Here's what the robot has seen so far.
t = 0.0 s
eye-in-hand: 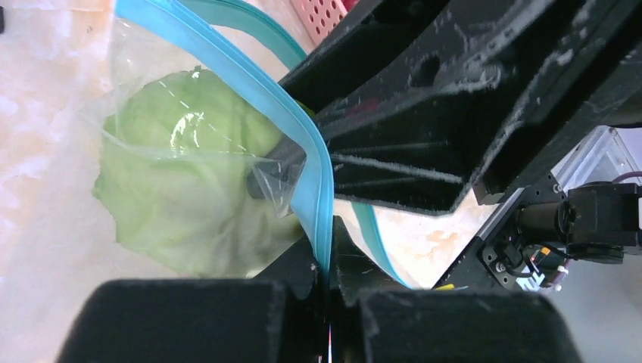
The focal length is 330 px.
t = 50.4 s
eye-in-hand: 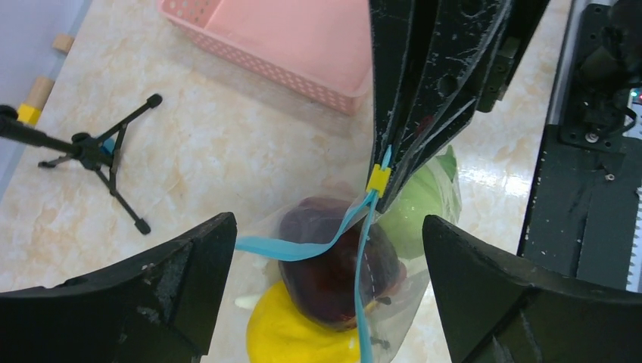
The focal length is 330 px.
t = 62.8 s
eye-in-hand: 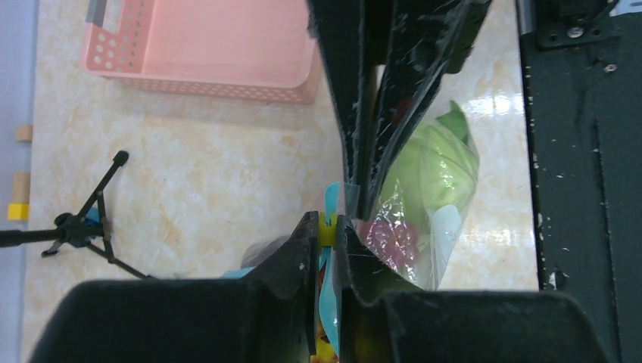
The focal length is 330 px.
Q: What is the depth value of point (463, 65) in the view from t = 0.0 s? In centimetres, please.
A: 7.0
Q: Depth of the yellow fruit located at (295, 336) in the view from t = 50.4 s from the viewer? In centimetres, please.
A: 20.2
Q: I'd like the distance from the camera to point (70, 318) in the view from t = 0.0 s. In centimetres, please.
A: 26.6
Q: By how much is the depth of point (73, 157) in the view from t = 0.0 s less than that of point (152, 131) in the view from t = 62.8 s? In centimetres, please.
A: 18.7
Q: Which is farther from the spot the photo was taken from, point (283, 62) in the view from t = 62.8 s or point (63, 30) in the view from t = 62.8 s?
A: point (63, 30) in the view from t = 62.8 s
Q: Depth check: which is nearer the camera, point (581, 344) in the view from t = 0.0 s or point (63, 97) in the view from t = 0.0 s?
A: point (63, 97) in the view from t = 0.0 s
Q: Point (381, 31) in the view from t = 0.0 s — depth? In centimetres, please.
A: 11.7
